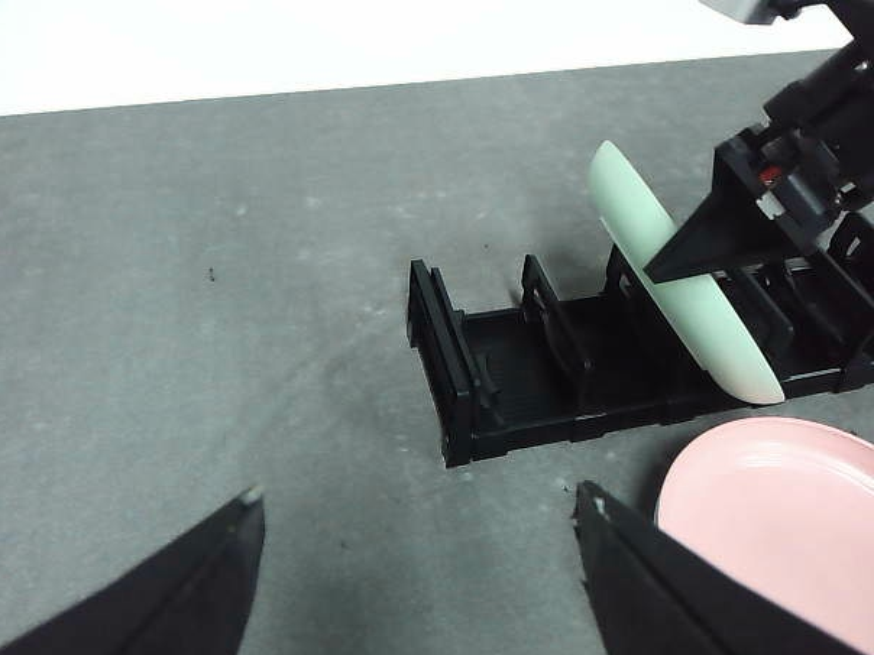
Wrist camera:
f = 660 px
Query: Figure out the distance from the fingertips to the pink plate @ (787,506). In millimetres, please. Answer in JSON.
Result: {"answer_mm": 384}
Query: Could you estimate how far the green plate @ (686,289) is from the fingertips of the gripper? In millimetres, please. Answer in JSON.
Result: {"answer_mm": 269}
